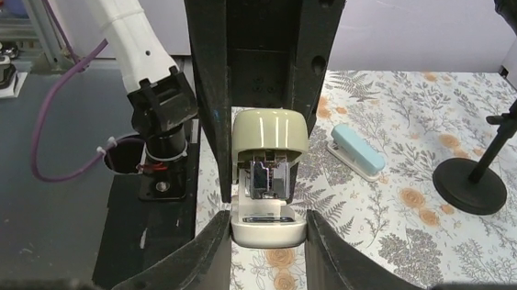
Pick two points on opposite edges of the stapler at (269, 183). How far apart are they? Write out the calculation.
Physical span ≈ 4.9 cm
Opposite edges: (269, 248), (270, 109)
Span in the image = √((270 − 269)² + (248 − 109)²) = 139 px
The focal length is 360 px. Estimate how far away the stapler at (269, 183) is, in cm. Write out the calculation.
Distance from the camera = focal length × physical span ÷ span in the image = 360 × 4.9 ÷ 139 = 12.7 cm
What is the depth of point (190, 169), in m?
0.58
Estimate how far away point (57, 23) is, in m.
0.69
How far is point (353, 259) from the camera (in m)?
0.09
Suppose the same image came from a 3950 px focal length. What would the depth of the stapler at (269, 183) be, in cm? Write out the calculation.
Distance from the camera = focal length × physical span ÷ span in the image = 3950 × 4.9 ÷ 139 = 139.2 cm
